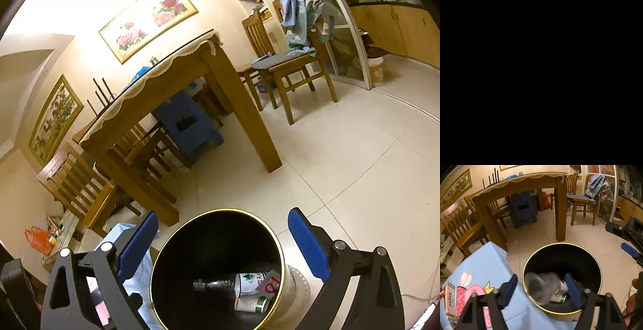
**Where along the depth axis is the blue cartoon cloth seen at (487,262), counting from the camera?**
about 24.4 cm

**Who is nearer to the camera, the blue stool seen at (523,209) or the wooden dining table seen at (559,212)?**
the wooden dining table

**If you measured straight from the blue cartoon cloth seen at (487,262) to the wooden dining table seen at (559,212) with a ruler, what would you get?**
about 70.6 cm

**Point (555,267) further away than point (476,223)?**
no

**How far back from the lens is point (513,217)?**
about 127.6 cm

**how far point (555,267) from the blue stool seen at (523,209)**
about 117.3 cm

